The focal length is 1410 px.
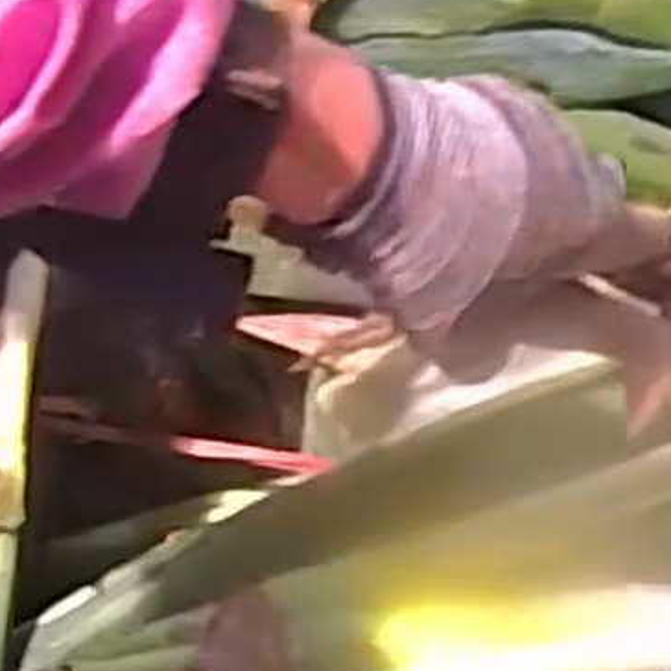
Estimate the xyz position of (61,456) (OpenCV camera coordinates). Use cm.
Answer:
(-14.5, 6.4, 73.9)

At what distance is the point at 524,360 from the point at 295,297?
10.6cm

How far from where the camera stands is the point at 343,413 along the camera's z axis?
664 millimetres

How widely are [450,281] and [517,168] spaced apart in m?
0.040

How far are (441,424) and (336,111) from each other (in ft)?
0.892

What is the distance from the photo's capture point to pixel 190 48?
38.3cm

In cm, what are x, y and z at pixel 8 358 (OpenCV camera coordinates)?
(-14.5, 1.0, 61.4)

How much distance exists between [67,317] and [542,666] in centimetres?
33.6

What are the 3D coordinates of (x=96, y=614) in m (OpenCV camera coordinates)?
(-0.110, 0.129, 0.641)

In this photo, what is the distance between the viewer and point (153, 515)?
0.727 metres

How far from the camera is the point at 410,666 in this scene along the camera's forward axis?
0.536m

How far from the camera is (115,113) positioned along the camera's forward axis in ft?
1.245

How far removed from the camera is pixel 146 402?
759mm

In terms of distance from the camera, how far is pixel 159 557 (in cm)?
64.9

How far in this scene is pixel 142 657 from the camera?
53.1cm

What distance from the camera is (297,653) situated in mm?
538
